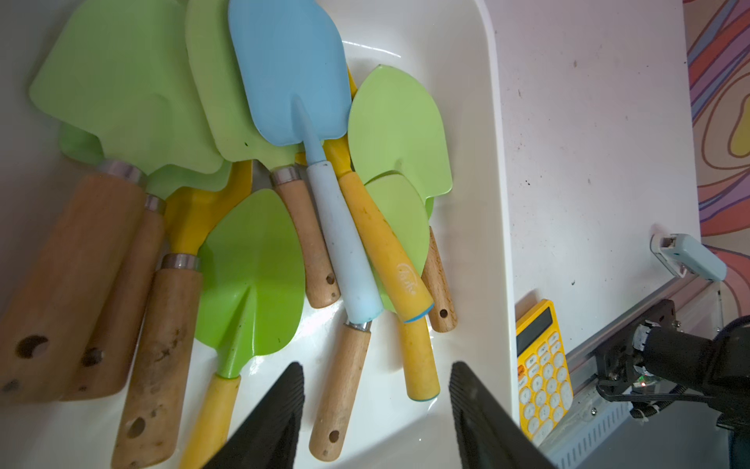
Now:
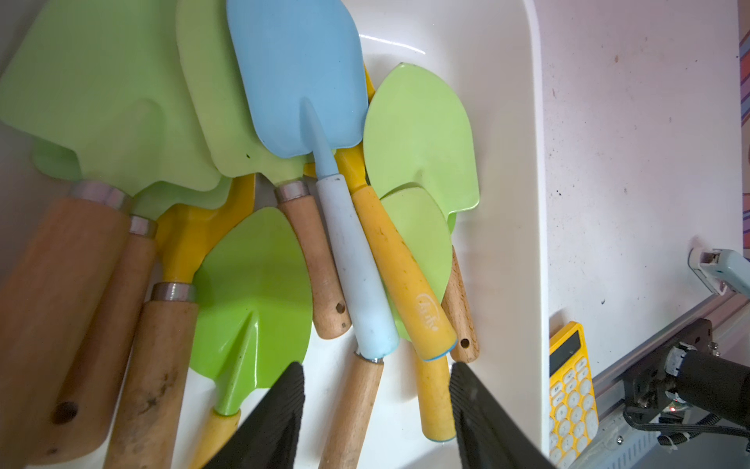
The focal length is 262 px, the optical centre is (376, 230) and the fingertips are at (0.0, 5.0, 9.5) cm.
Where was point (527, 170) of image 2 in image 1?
[490, 156]
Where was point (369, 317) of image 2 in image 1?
[356, 285]
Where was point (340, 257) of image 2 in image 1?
[329, 233]
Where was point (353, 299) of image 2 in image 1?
[341, 270]
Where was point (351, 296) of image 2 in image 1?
[339, 267]
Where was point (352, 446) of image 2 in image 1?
[344, 405]
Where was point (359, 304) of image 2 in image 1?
[346, 274]
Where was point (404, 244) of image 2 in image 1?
[386, 222]
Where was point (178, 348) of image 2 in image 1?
[187, 309]
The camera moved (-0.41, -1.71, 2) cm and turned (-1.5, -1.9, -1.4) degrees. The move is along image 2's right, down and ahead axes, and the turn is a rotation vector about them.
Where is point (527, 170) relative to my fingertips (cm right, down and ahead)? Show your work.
Same point in image 1: (490, 156)
Lens distortion: small
Without the rotation = (490, 156) rotated by (1.5, 1.9, 1.4) degrees = (503, 150)
Parallax in x = 503 - 527 = -24 px
Pixels from centre = 503 - 376 = 127 px
Depth = (focal length · move right - pixels from centre · move ahead) / parallax = (262 · (-0.41) - 127 · 2) / (-24) = (-107.42 - 254) / (-24) = -361.42 / (-24) = 15.1 cm
Right of the camera ≈ 8.8 cm
Down from the camera ≈ -3.2 cm
Offset = (right, down, depth) - fingertips = (8.8, -3.2, 15.1) - (0.0, 5.0, 9.5) = (8.8, -8.2, 5.6) cm
Between the fingers? no
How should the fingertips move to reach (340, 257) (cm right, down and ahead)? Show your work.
Same point in image 1: (329, 233)
Lens distortion: small
Without the rotation = (329, 233) rotated by (1.5, 1.9, 1.4) degrees = (338, 225)
Parallax in y = 225 - 257 = -32 px
Pixels from centre = 225 - 230 = -5 px
Depth = (focal length · move down - pixels from centre · move ahead) / parallax = (262 · (-1.71) - (-5) · 2) / (-32) = (-448.02 - (-10)) / (-32) = -438.02 / (-32) = 13.7 cm
Right of the camera = (x - centre x) · depth / focal length = (340 - 376) · 13.7 / 262 = -1.9 cm
Down from the camera = (y - centre y) · depth / focal length = (257 - 230) · 13.7 / 262 = 1.4 cm
Offset = (right, down, depth) - fingertips = (-1.9, 1.4, 13.7) - (0.0, 5.0, 9.5) = (-1.9, -3.6, 4.2) cm
Between the fingers? no
